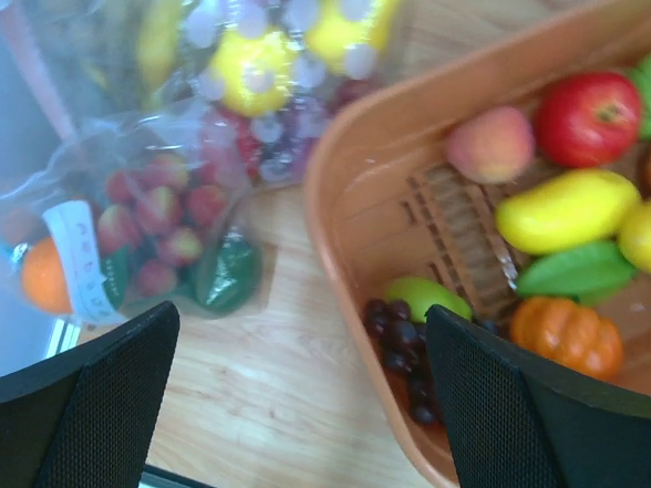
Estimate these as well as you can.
the food located at (x=588, y=118) axial distance ahead of gripper:
22.1cm
required lateral move for the orange located at (x=42, y=271):
left
the green leaf located at (x=590, y=268) left-right offset from the fingertips:
right 23.7cm
end effector to the green leaf located at (x=590, y=268) axial:
14.2cm
the food located at (x=588, y=118) lateral offset from jaws:
right 22.5cm
tool tip to the orange located at (x=42, y=271) along axis:
15.0cm
